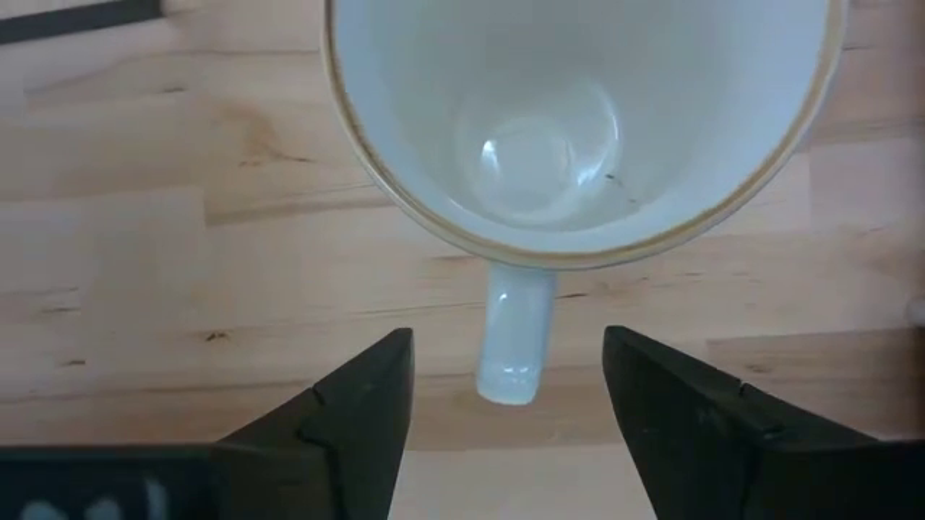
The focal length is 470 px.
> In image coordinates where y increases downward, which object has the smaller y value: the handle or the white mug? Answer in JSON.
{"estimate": "the white mug"}
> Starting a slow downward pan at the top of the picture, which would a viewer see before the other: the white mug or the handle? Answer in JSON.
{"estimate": "the white mug"}
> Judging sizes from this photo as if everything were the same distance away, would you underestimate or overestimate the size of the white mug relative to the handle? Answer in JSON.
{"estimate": "underestimate"}
